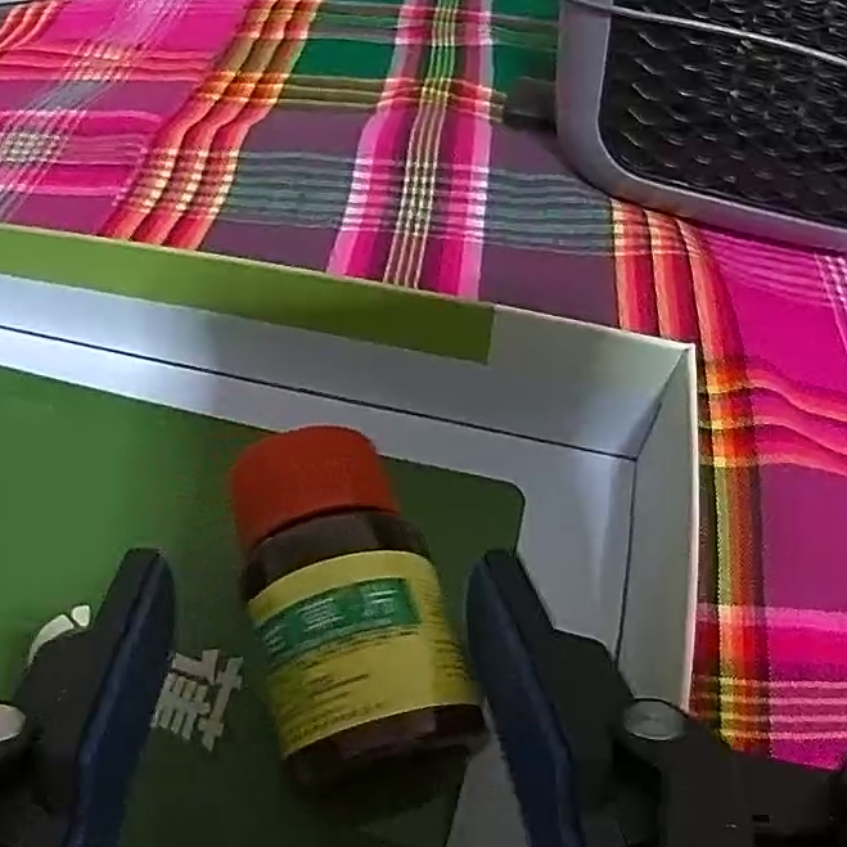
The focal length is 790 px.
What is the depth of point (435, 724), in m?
0.094
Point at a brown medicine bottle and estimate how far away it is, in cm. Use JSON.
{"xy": [366, 684], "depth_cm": 9.7}
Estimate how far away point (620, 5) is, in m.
0.169
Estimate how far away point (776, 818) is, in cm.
6.2
